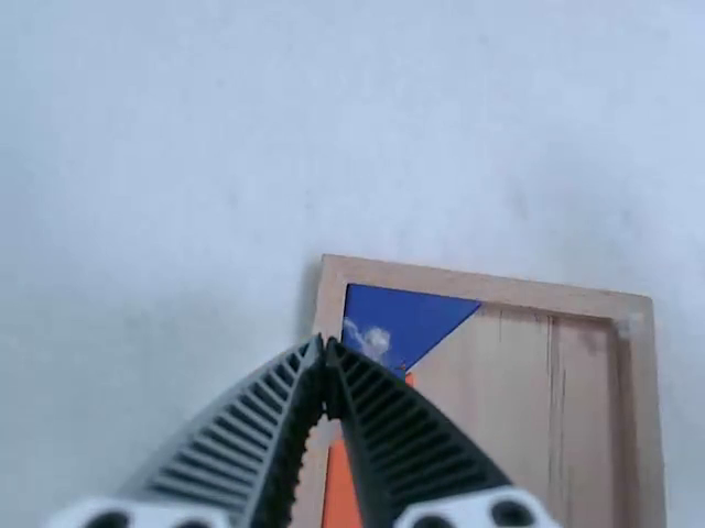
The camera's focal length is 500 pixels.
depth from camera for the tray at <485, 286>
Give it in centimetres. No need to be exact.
About 17 cm from the camera.

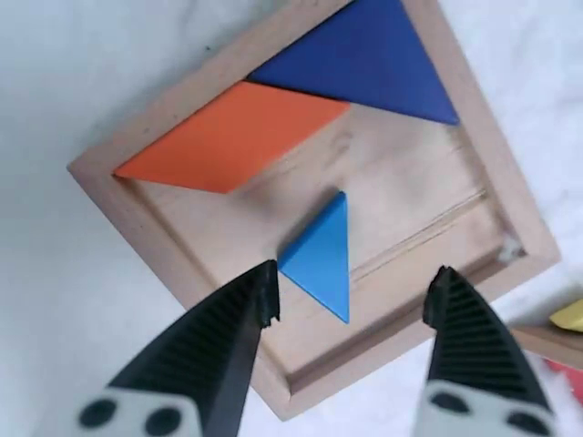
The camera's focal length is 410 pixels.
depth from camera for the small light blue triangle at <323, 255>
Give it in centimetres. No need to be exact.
About 15 cm from the camera.

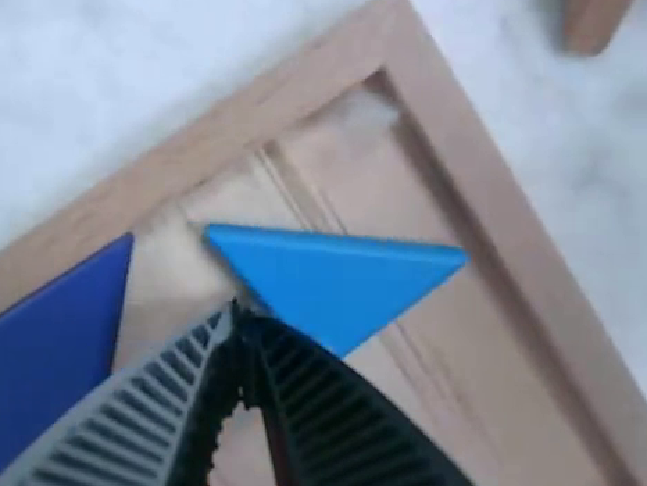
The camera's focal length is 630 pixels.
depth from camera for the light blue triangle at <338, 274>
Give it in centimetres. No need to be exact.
About 11 cm from the camera.

